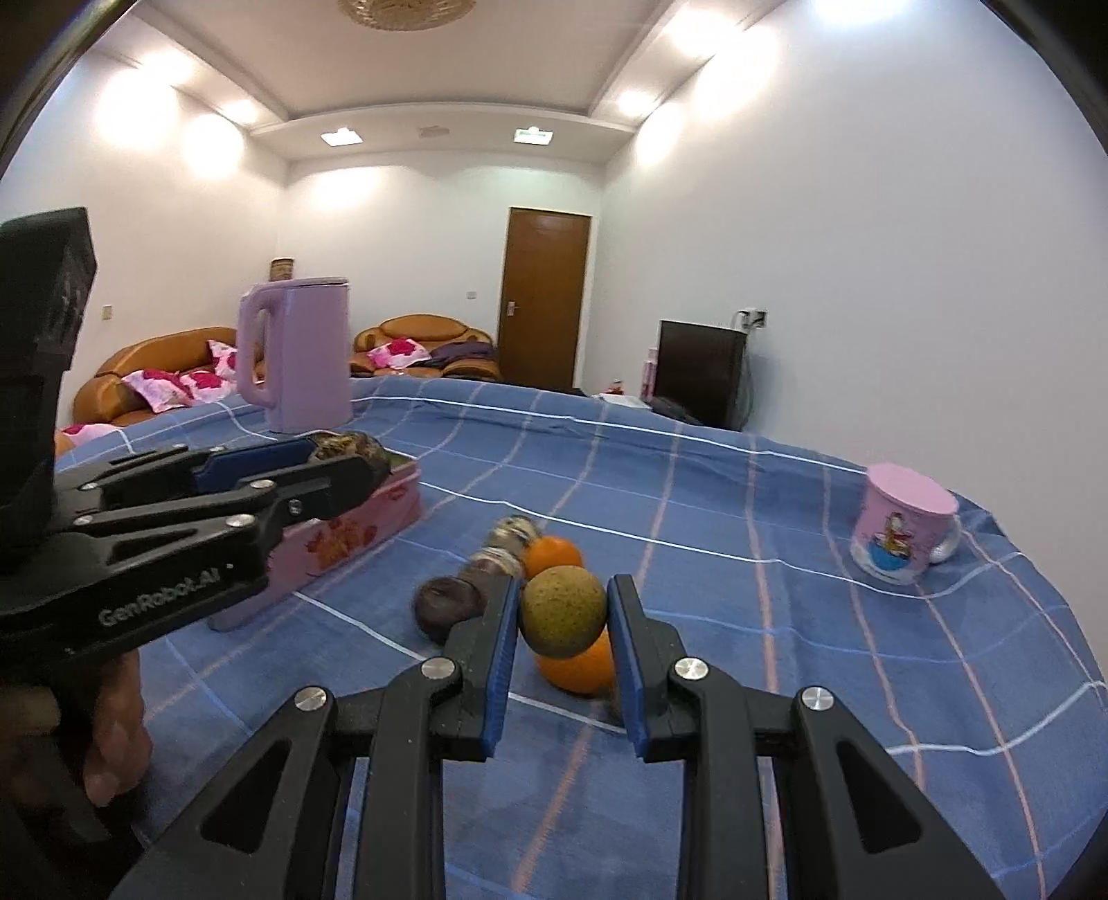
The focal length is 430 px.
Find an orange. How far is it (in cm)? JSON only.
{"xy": [548, 551], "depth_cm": 25.3}
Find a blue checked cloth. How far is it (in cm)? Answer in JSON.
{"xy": [586, 829], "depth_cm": 11.7}
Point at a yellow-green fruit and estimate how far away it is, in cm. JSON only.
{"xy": [563, 604], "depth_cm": 10.9}
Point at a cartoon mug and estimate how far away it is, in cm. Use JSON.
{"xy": [909, 529], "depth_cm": 26.7}
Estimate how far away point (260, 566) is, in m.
0.082
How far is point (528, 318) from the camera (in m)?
4.303
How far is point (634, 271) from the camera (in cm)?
300.7
